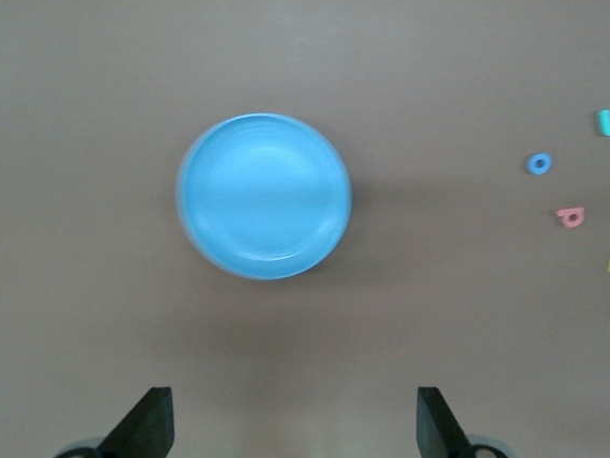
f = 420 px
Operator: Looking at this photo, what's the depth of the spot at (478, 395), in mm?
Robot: Approximately 581mm
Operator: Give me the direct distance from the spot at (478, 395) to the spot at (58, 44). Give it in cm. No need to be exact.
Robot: Approximately 69cm
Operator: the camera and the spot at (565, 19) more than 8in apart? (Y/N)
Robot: Y
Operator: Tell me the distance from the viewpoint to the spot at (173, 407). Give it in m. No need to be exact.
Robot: Approximately 0.60m
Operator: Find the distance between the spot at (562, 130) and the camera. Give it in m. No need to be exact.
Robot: Approximately 0.48m
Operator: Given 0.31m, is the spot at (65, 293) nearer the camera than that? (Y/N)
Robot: N
